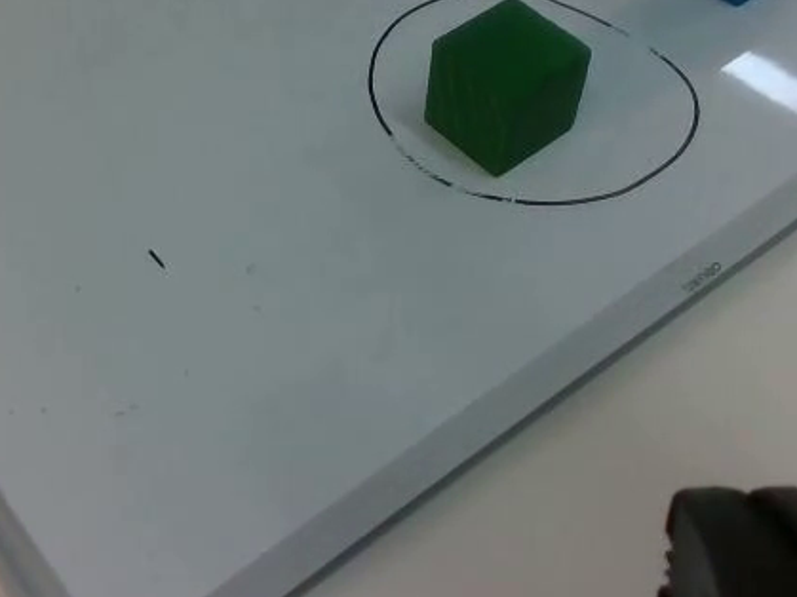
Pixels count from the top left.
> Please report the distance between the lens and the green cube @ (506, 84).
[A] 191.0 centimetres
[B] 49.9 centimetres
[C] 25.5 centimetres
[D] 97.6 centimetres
B
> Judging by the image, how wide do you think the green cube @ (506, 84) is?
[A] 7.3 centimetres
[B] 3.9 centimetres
A
